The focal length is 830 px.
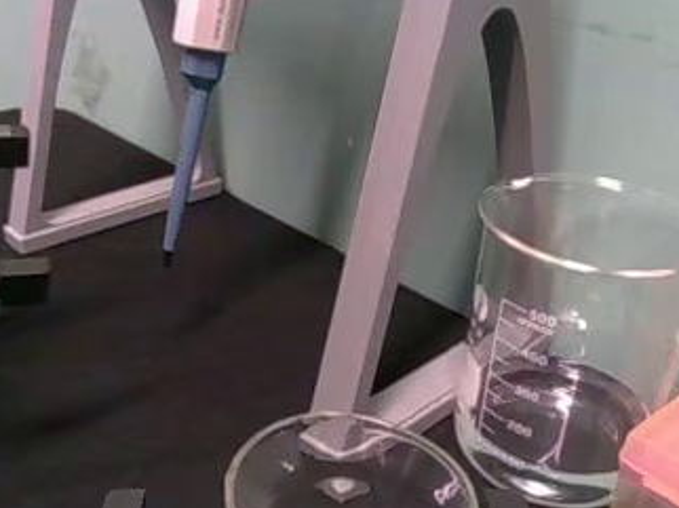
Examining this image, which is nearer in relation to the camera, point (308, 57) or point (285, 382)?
point (285, 382)

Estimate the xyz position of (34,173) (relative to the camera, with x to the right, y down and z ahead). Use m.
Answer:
(-0.191, -0.050, 0.507)

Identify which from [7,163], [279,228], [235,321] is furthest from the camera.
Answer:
[279,228]

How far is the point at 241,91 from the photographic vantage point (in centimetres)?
58.9

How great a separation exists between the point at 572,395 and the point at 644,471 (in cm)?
3.7

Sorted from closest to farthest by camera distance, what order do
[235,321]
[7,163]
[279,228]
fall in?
[7,163] < [235,321] < [279,228]

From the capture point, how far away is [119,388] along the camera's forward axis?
1.329ft

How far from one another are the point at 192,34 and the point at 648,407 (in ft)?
0.800

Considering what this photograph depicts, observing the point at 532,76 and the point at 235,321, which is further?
the point at 235,321

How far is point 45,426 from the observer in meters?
0.377

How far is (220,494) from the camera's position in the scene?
35.0 cm

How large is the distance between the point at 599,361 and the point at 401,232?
8.9 centimetres

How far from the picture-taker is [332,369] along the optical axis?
13.76 inches

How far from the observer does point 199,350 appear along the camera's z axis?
0.440 m

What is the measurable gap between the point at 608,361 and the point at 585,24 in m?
0.160

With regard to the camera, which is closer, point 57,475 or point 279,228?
point 57,475

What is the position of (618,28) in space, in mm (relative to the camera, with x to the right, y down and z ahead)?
(123, -100, 377)

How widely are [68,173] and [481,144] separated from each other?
1.147ft

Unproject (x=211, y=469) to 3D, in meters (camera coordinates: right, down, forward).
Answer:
(-0.056, 0.095, 0.362)

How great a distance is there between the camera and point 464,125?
45.6cm

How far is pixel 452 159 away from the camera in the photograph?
1.543 ft

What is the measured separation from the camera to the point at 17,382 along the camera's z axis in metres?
0.404

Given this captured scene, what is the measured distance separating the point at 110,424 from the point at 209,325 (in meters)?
0.097
